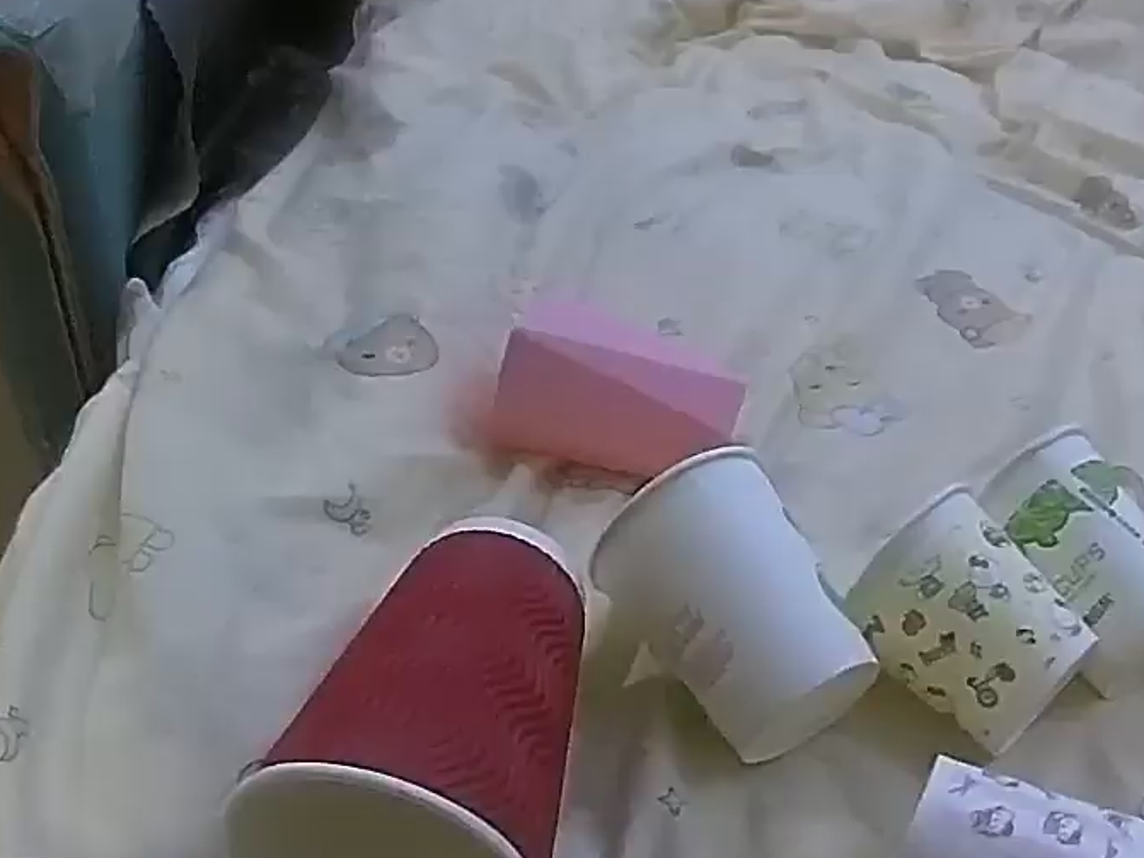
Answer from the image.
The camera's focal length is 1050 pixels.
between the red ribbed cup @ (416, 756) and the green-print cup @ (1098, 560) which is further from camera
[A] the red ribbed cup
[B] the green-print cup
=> B
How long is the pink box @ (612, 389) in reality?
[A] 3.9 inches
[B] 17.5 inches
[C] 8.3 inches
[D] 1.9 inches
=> A
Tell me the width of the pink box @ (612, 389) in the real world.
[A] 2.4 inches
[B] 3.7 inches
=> A
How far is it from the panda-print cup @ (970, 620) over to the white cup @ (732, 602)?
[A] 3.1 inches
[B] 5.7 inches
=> A
